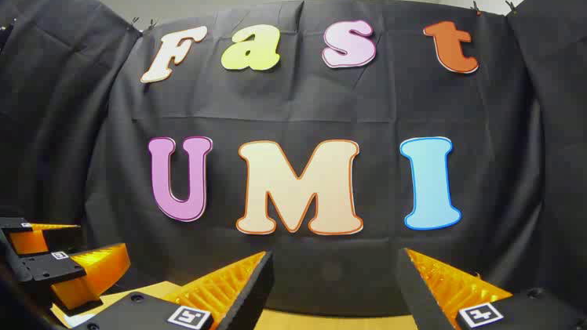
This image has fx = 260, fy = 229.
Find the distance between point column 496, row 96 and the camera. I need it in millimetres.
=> 612 mm.
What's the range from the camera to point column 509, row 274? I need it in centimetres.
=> 53.2 cm.
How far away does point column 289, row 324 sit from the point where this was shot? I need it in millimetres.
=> 651 mm.
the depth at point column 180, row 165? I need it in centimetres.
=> 78.6 cm.
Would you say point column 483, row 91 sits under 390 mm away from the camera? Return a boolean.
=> False
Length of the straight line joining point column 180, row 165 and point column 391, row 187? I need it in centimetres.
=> 67.4 cm.
